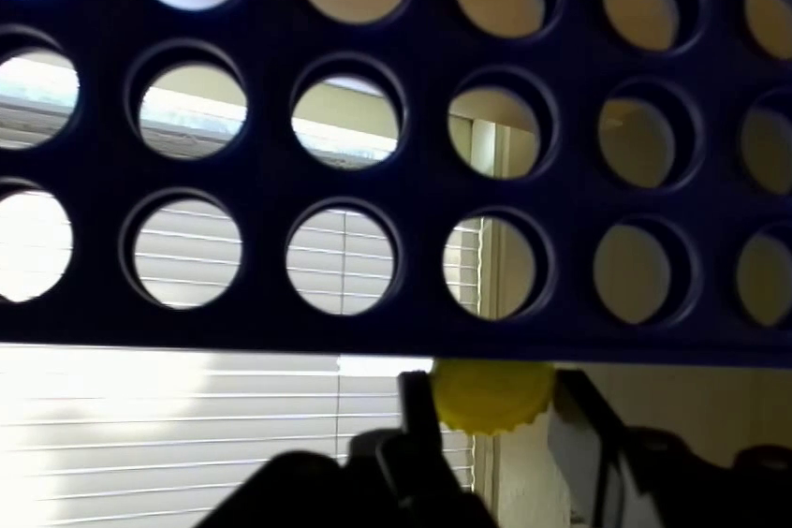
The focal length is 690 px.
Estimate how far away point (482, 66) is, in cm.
15.7
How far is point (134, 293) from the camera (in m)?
0.145
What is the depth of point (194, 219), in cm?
63.3
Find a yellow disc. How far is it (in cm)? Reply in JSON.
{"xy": [491, 398], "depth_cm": 16.3}
